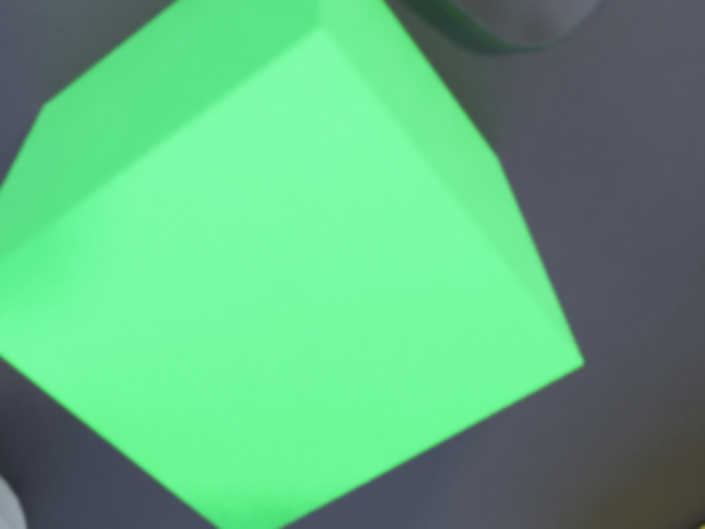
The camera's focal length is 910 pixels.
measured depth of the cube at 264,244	8.8 cm.
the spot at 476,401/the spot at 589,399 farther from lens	The spot at 589,399.
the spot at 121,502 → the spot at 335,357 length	9.6 cm.
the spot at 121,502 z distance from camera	17.4 cm.
